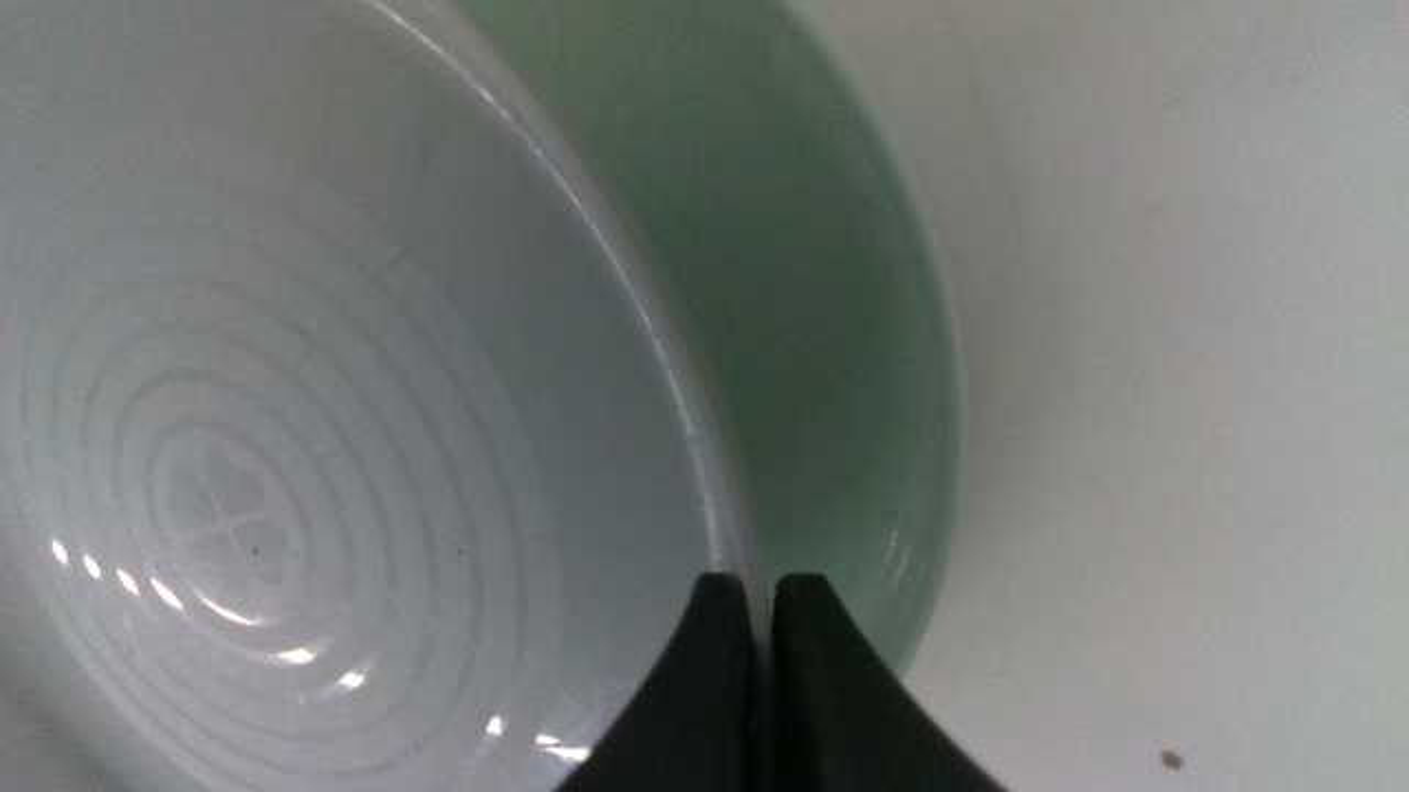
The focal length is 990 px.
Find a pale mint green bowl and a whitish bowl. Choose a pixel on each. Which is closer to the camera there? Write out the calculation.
Pale mint green bowl: at (815, 331), depth ≈ 17.7 cm
Whitish bowl: at (287, 441), depth ≈ 15.5 cm
Depths: 15.5 < 17.7
Answer: whitish bowl
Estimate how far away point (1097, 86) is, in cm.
15.7
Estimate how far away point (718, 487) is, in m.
0.18
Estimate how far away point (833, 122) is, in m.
0.17
